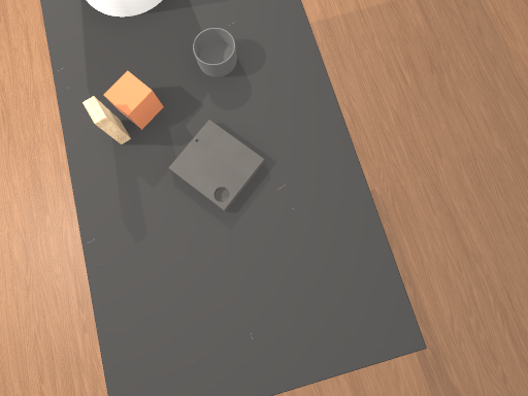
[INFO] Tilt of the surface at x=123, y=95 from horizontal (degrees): 0
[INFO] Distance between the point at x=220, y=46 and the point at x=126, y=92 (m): 0.202
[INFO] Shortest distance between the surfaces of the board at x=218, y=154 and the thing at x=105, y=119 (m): 0.098
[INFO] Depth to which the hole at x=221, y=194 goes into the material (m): 0.009
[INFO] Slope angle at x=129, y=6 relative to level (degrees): 88
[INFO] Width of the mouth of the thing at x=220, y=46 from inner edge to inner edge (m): 0.072
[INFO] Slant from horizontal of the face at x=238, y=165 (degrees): 0
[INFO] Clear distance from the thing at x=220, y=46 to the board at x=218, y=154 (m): 0.093
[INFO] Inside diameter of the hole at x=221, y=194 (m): 0.027
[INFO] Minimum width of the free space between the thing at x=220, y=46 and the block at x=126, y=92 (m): 0.100
